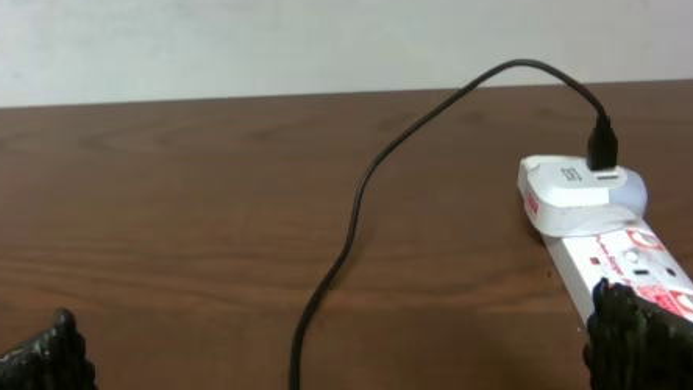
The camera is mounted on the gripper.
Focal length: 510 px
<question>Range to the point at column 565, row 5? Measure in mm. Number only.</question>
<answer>550</answer>
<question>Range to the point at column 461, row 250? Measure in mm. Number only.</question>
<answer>368</answer>
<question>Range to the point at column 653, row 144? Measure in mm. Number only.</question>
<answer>474</answer>
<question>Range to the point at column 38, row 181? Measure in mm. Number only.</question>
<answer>482</answer>
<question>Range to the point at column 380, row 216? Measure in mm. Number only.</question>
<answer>407</answer>
